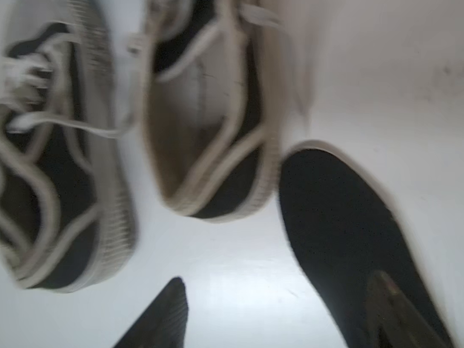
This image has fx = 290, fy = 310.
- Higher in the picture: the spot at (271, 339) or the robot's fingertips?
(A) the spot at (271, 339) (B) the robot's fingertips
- B
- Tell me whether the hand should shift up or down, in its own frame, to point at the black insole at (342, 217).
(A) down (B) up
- A
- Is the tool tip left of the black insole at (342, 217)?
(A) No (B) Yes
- B
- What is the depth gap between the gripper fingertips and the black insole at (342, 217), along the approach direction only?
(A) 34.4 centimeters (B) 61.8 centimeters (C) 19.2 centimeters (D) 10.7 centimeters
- D
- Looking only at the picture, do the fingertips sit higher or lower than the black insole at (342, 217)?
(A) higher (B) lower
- B
